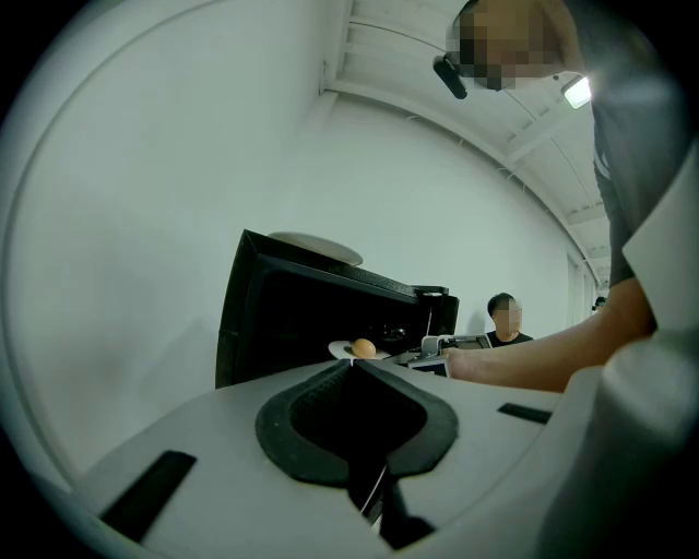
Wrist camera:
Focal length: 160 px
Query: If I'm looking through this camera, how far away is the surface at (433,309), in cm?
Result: Around 33.3 cm.
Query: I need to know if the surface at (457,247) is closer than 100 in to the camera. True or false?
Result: True.
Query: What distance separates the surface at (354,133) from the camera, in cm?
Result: Around 104.8 cm.
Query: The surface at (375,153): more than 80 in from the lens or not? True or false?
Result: False.
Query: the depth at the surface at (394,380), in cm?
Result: Around 7.6 cm.
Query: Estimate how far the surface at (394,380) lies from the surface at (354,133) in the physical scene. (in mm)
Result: Around 1532 mm.
